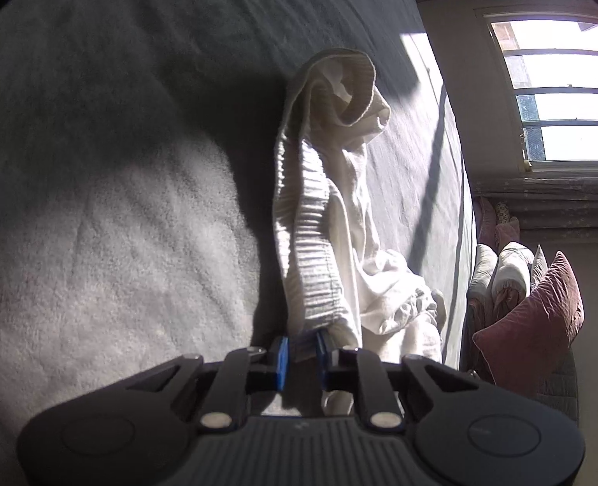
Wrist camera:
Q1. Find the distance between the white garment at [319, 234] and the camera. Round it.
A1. about 15 centimetres

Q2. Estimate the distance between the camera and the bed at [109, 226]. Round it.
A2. about 9 centimetres

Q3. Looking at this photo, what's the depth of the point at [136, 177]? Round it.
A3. about 9 centimetres

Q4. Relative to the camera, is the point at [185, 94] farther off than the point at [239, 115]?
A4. nope

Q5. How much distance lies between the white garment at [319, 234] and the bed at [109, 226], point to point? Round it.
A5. about 10 centimetres

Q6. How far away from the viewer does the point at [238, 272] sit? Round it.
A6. about 13 centimetres

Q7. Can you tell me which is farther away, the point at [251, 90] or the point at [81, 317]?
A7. the point at [251, 90]

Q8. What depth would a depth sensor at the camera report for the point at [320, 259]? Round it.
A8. about 15 centimetres

